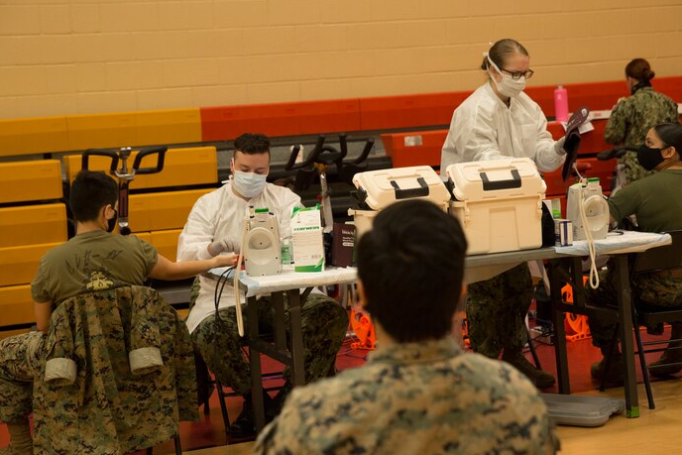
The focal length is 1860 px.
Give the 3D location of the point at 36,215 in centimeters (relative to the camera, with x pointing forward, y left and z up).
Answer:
(1181, 194, 8)

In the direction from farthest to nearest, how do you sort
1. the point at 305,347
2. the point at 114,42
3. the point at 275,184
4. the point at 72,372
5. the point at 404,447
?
the point at 114,42
the point at 275,184
the point at 305,347
the point at 72,372
the point at 404,447

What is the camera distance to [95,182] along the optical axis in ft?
22.7

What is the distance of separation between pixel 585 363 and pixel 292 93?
4.50 metres

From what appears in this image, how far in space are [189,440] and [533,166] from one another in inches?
75.5

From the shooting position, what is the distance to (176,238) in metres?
12.3

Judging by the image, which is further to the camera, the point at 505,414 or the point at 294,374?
the point at 294,374

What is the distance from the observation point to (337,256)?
24.8ft

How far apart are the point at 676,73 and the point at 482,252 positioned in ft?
26.9

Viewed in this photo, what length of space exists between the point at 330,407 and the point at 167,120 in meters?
10.1

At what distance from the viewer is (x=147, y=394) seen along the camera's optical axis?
6973 millimetres

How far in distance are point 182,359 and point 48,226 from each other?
190 inches

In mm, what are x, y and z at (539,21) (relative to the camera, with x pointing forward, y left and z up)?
(14636, -1566, 1625)

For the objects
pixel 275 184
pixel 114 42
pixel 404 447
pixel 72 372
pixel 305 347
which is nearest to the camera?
pixel 404 447

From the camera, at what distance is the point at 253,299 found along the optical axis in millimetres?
7913

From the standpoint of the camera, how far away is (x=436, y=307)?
2.70 m

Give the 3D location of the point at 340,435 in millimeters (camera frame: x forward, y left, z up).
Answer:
(2543, 1, -285)

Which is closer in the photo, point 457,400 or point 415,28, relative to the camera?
point 457,400

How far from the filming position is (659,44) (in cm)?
1516

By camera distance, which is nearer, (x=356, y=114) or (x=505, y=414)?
(x=505, y=414)

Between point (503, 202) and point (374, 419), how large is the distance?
495 centimetres

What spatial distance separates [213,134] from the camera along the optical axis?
12.7m

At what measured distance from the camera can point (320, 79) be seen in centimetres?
1379
